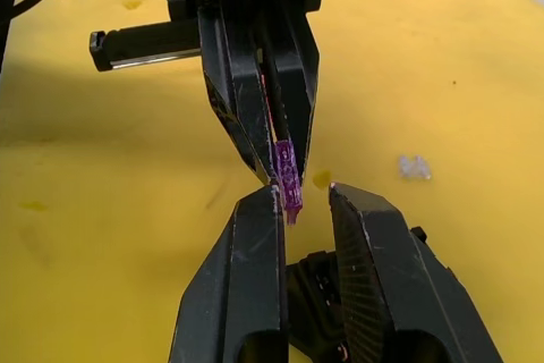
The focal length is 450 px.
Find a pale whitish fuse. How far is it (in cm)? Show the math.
Location: (414, 167)
Endpoints: (398, 167), (430, 167)
Size in the image = 430 − 398 = 32 px
Physical size ≈ 2.1 cm
Distance from the camera = focal length × physical size / size in the image = 450 × 2.1 / 32 = 29.5 cm
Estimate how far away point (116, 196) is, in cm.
23.8
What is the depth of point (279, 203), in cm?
8.6
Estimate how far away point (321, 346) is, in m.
0.179
